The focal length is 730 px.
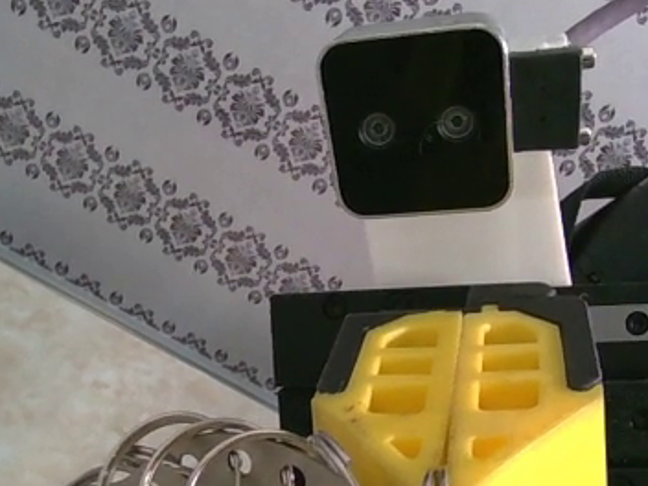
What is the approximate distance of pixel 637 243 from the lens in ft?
0.778

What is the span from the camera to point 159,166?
0.696 metres

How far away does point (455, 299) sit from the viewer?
6.77 inches

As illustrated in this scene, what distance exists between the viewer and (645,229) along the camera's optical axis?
0.238 meters

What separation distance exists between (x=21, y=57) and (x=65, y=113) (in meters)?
0.058

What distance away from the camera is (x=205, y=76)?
2.169 feet

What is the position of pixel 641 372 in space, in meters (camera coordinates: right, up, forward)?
(0.080, -0.032, 0.174)

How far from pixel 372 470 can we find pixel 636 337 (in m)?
0.096

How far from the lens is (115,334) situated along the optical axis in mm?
641

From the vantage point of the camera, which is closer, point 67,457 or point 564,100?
point 564,100

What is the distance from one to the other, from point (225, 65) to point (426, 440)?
0.584 meters

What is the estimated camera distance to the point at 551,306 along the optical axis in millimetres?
151

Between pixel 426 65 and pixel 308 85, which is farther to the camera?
pixel 308 85

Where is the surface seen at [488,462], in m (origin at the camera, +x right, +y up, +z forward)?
(0.024, -0.032, 0.101)

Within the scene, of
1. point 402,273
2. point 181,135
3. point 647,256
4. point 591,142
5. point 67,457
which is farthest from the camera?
point 181,135

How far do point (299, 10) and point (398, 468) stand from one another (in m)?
0.572

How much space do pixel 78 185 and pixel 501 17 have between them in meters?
0.415

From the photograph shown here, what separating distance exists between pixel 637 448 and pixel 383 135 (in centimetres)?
9.7

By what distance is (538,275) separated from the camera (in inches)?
7.06

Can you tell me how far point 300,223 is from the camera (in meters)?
0.692

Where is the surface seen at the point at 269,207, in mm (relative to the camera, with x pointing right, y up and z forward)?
(-49, 32, 692)

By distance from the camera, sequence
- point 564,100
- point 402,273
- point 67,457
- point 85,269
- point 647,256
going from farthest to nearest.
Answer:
point 85,269
point 67,457
point 647,256
point 402,273
point 564,100

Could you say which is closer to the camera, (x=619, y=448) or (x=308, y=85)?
(x=619, y=448)
